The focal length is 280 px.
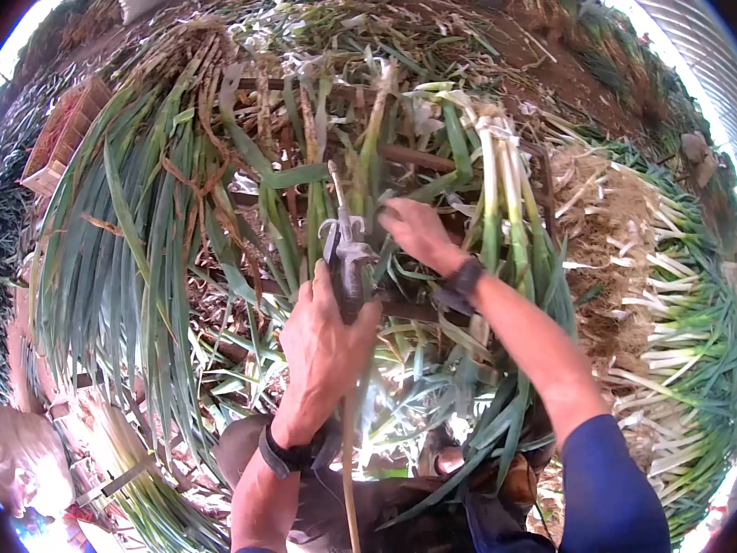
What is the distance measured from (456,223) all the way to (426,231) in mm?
658

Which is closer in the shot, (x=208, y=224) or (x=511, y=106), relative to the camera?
(x=208, y=224)

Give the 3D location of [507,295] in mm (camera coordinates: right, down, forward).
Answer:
(171, 23, 320)

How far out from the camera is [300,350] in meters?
0.272

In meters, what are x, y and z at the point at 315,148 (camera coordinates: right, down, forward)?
(-0.109, -0.262, 0.531)

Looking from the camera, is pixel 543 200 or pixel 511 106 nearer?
pixel 543 200

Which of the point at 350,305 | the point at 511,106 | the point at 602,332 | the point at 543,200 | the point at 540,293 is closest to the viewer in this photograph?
the point at 350,305

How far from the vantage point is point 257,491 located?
0.737 ft

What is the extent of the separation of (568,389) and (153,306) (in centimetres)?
55.6

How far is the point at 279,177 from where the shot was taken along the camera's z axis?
0.490m

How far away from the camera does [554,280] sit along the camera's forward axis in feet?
1.773

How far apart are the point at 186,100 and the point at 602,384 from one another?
1.373 metres

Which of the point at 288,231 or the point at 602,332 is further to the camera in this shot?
the point at 602,332

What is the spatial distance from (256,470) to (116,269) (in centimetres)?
42.1

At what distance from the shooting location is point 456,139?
600 mm

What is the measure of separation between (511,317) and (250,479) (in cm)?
36.2

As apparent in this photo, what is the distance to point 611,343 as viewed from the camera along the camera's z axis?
0.660 metres

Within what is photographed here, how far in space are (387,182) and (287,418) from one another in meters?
0.761

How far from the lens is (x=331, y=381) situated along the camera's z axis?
25.7 centimetres

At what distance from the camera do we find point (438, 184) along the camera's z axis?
0.606 metres

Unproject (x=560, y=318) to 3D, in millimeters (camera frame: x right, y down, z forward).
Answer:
(458, 98, 559)

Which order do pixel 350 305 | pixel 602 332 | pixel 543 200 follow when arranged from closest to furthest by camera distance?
pixel 350 305 < pixel 543 200 < pixel 602 332

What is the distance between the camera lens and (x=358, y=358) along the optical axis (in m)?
0.273
